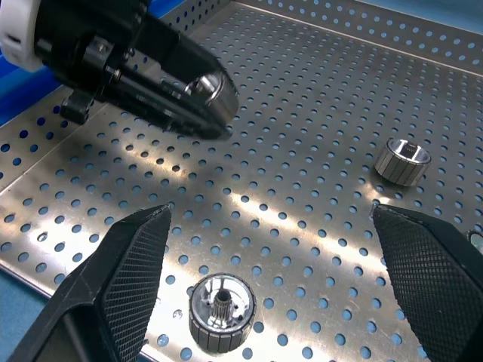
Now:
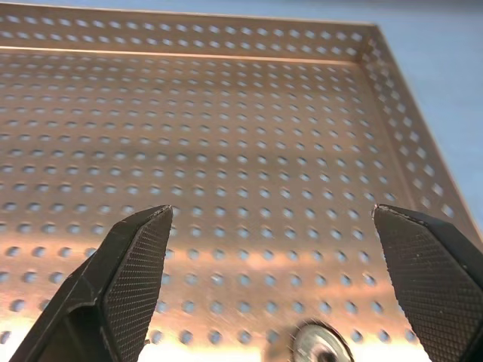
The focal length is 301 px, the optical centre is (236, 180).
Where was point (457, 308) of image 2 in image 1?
on the gripper
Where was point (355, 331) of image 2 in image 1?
hidden
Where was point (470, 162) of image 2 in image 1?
out of view
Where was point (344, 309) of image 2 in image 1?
hidden
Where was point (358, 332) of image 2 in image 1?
hidden
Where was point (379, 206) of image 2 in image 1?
on the gripper
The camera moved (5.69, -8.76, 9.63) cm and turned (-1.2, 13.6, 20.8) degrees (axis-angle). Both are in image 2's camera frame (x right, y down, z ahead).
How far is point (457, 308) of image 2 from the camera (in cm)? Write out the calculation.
In image 1: it moves with the camera, so can't triangulate
Depth by eye ~ 6.5 cm
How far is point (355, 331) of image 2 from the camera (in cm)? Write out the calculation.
In image 1: hidden, so can't triangulate
Depth by eye ~ 16.5 cm
